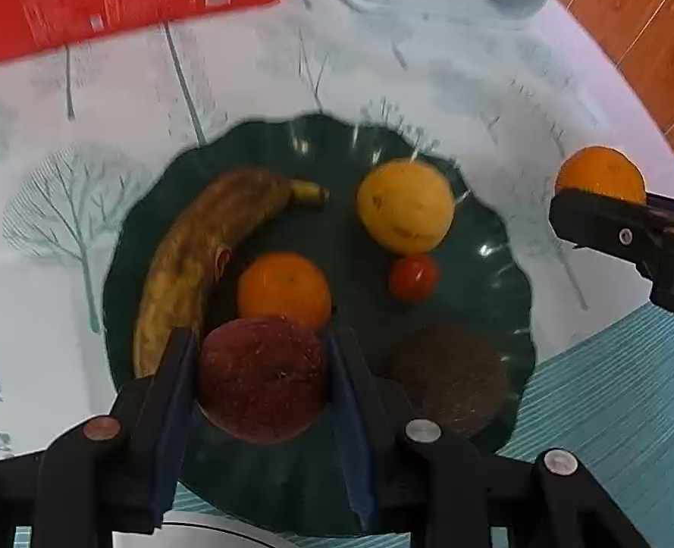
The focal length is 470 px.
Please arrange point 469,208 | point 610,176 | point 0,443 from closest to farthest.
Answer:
1. point 610,176
2. point 0,443
3. point 469,208

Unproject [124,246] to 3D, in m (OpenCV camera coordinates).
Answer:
(-0.108, -0.013, 0.221)

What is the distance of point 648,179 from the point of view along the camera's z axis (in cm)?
40.2

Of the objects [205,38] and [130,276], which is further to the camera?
[205,38]

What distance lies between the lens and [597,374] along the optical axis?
297 mm

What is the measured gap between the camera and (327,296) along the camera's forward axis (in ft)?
0.748

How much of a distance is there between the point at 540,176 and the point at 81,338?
350 mm

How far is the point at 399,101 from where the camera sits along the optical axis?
343mm

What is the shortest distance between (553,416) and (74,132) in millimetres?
371

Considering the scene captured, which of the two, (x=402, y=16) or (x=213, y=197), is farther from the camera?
(x=402, y=16)

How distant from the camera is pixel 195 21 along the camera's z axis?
0.330 m

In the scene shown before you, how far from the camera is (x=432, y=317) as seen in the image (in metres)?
0.271

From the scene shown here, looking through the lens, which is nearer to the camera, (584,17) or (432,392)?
(432,392)

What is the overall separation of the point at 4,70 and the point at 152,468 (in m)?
0.354

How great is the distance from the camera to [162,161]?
0.895 ft

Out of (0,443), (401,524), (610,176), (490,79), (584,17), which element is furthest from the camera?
(584,17)

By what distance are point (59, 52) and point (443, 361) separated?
1.135ft

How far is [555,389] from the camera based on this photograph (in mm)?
283

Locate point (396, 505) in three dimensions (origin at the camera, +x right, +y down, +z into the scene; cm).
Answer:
(1.1, 3.8, 6.9)

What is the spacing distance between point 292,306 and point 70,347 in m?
0.122

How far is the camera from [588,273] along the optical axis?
0.328 metres

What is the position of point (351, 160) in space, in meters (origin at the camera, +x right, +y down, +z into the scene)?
(0.010, -0.071, 0.287)

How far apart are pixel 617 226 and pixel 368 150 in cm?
18.7
